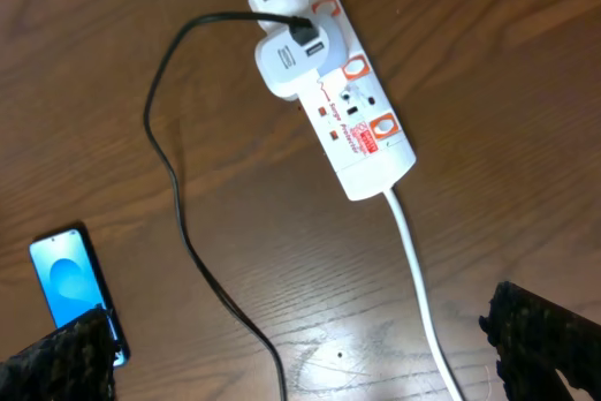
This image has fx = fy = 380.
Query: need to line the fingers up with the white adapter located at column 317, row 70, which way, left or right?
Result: Right.
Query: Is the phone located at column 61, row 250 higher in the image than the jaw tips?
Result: Yes.
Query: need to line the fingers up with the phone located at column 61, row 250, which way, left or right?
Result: Left.
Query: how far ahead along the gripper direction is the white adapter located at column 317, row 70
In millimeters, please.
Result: ~219mm.
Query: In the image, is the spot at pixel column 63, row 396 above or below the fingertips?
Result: Below.
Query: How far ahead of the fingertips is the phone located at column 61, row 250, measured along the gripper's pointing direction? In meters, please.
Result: ~0.262m.
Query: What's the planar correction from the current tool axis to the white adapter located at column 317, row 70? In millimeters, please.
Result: 21mm to the right, then 38mm up.
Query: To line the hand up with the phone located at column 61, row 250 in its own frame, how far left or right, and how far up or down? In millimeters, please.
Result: 243mm to the left, then 151mm down.
